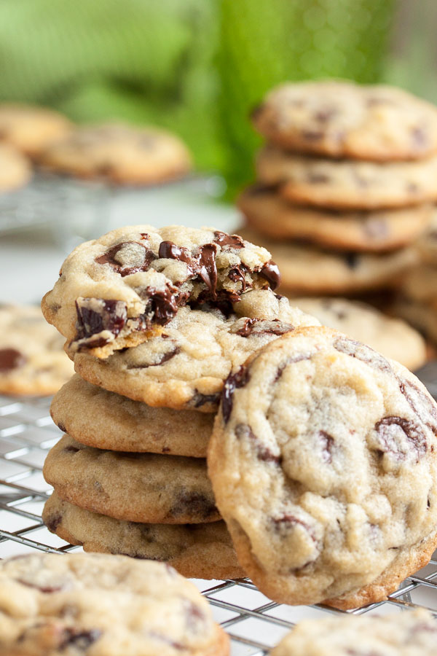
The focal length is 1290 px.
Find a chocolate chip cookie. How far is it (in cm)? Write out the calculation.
Position in the image: (194, 353)
Endpoints: (93, 383), (301, 311)
Span in the image = sqrt((301 - 93)**2 + (383 - 311)**2) = 220 px
Physical span ~ 6.7 cm
Depth = focal length * physical span / span in the image = 1290 * 6.7 / 220 = 39.3 cm
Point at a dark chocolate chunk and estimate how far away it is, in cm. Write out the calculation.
Position in the image: (231, 389)
Endpoints: (224, 422), (242, 366)
Span in the image = sqrt((242 - 224)**2 + (422 - 366)**2) = 59 px
Physical span ~ 1.7 cm
Depth = focal length * physical span / span in the image = 1290 * 1.7 / 59 = 37.2 cm
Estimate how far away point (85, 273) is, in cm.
40.1
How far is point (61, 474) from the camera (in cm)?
41.1
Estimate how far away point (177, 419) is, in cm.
39.3
